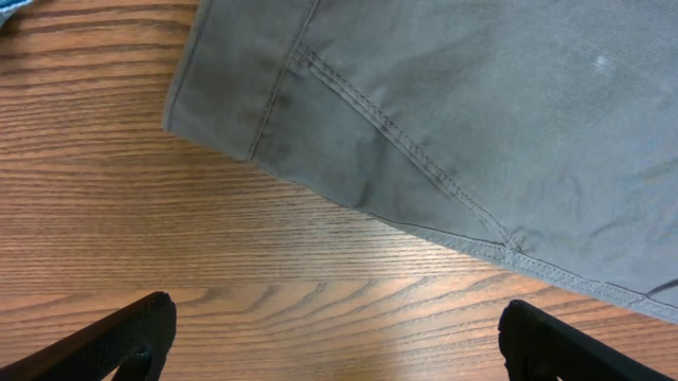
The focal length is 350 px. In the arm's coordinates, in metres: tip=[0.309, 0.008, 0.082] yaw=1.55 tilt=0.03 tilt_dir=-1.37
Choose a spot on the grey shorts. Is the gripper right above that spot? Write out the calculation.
Grey shorts: pixel (471, 116)
Where the gripper would land: (343, 176)
Gap right in the image ~ 0.060 m
Gap up in the image ~ 0.032 m
Image right, in the arm's axes = (cos(yaw), sin(yaw)) = (cos(1.55), sin(1.55)) = (0.021, 1.000)
Image up, in the arm's axes = (-sin(yaw), cos(yaw)) = (-1.000, 0.021)
Move = gap right * image right + gap up * image up = 0.060 * (0.021, 1.000) + 0.032 * (-1.000, 0.021) = (-0.031, 0.061) m
Goal = tip + move = (0.309, 0.008) + (-0.031, 0.061) = (0.278, 0.069) m
Length of the move = sqrt((-0.031)**2 + 0.061**2) = 0.068 m
Lined up (within 0.02 m)? 0.068 >= 0.02, so no
